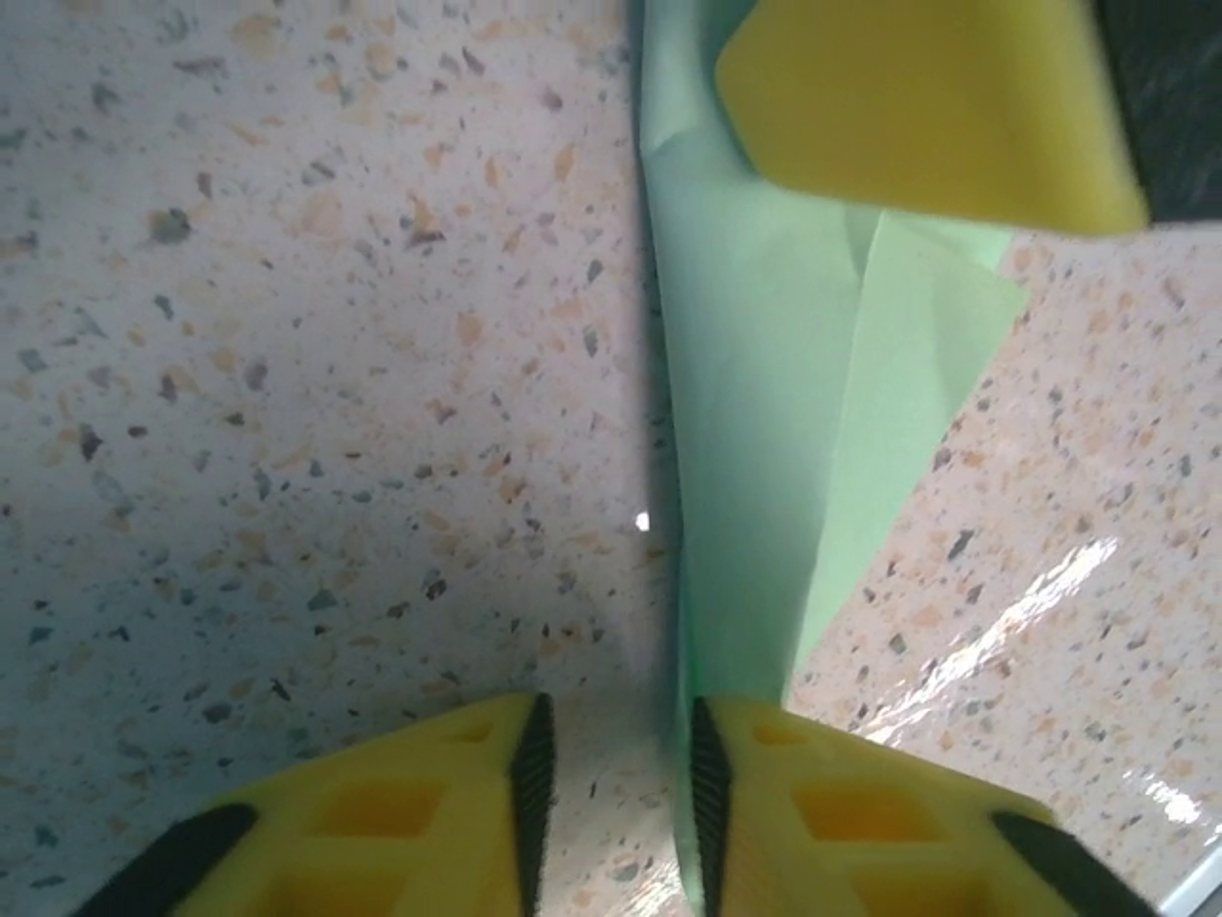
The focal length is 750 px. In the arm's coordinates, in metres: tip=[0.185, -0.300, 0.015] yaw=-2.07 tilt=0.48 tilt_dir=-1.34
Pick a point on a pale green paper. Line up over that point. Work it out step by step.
Pale green paper: at (833, 329)
Spot straight below the gripper: (606, 710)
Error right in the image: about 0.026 m
Error up in the image: about 0.050 m
Image right, in the arm's axes = (cos(yaw), sin(yaw)) = (cos(-2.07), sin(-2.07)) = (-0.479, -0.878)
Image up, in the arm's axes = (-sin(yaw), cos(yaw)) = (0.878, -0.479)
Move = error right * image right + error up * image up = 0.026 * (-0.479, -0.878) + 0.050 * (0.878, -0.479) = (0.031, -0.047) m
Goal = tip + move = (0.185, -0.300) + (0.031, -0.047) = (0.216, -0.347) m
Length of the move = sqrt(0.031^2 + (-0.047)^2) = 0.056 m
Lined up already (within 0.02 m)? 0.056 >= 0.02, so no
